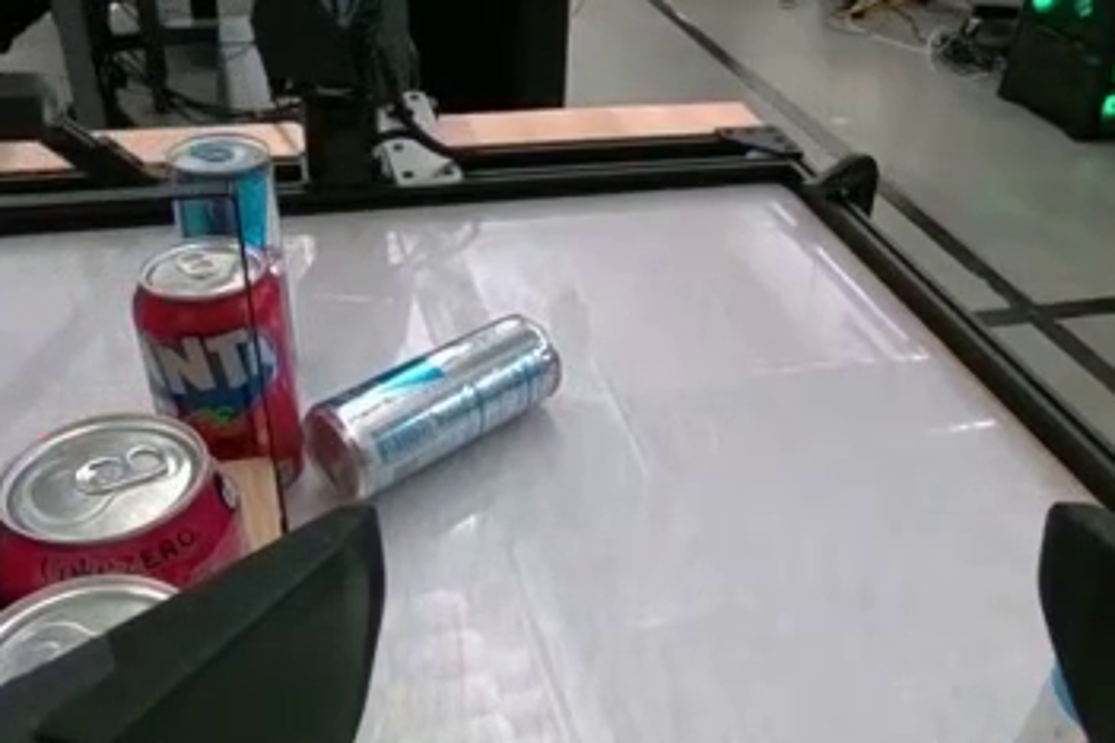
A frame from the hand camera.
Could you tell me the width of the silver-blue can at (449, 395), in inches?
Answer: 2.0in
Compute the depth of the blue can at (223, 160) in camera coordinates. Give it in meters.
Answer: 0.522m
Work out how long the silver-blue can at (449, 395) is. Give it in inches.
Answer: 5.4in
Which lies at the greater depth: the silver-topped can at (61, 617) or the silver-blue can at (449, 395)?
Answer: The silver-blue can
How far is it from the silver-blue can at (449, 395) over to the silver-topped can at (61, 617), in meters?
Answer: 0.291m
